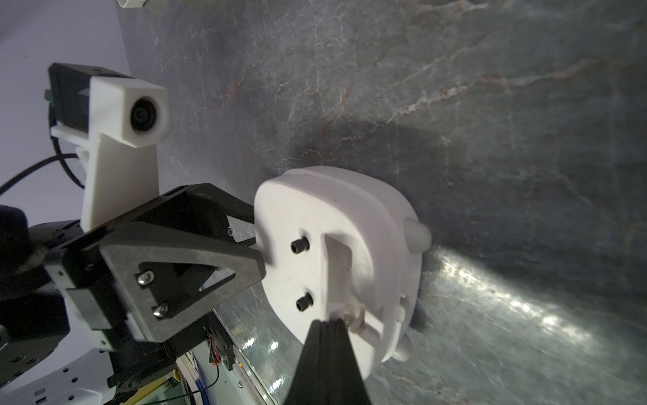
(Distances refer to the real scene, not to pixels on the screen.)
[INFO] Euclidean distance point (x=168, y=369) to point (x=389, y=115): 0.505 m.
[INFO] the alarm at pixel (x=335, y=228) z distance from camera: 0.102 m.
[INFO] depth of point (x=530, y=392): 0.098 m.
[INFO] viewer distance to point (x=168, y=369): 0.405 m.
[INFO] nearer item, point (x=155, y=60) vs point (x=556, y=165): Point (x=556, y=165).
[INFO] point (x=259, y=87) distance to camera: 0.176 m.
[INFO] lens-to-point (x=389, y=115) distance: 0.111 m.
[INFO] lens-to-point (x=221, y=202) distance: 0.170 m.
